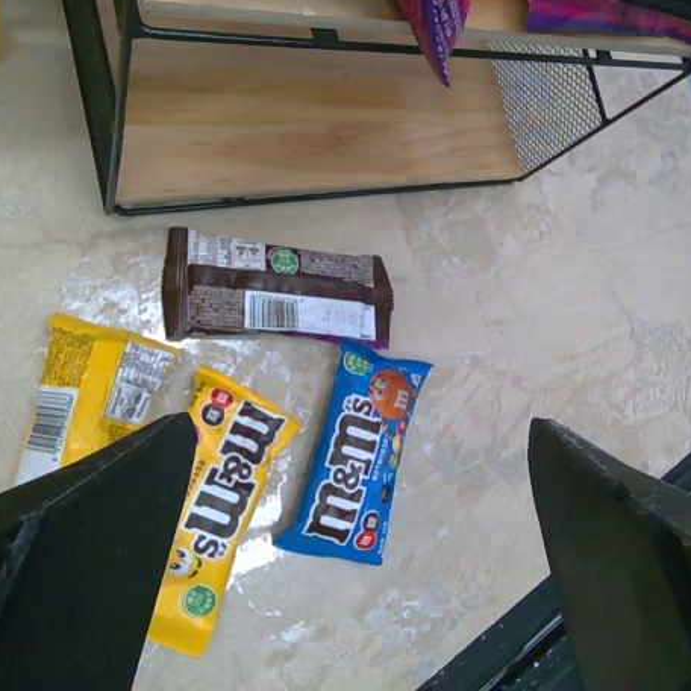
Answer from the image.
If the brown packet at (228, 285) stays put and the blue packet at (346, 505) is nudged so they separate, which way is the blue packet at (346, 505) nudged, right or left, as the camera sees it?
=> right
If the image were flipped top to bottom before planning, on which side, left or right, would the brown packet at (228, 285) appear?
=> left
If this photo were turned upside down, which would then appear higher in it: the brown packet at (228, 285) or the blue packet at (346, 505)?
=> the blue packet
